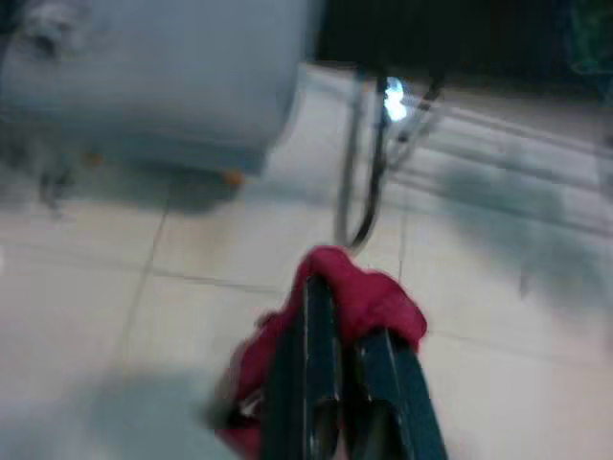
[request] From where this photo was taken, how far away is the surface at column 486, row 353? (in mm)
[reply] about 886 mm
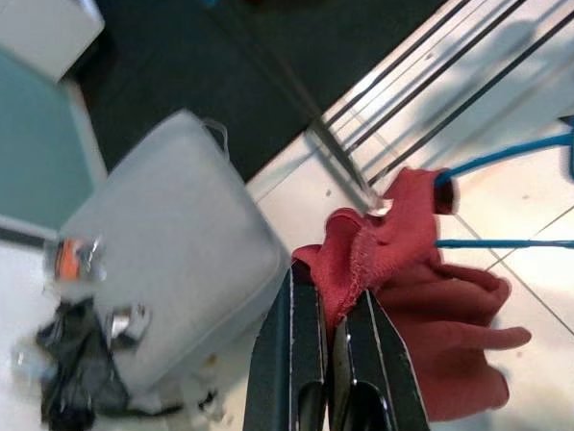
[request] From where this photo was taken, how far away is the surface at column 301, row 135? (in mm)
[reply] about 1272 mm
